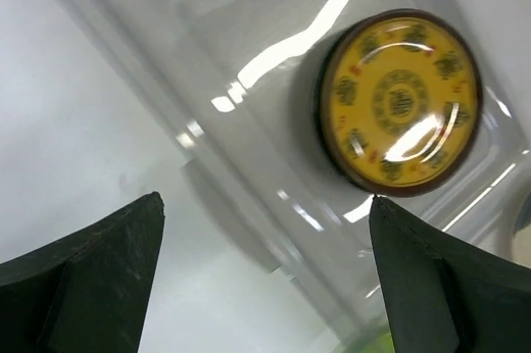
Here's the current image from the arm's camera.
pointing line of jaws within 2.5 centimetres of the translucent plastic bin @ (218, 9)
no
Where along the depth axis is the translucent plastic bin, counting from the camera?
around 31.8 centimetres
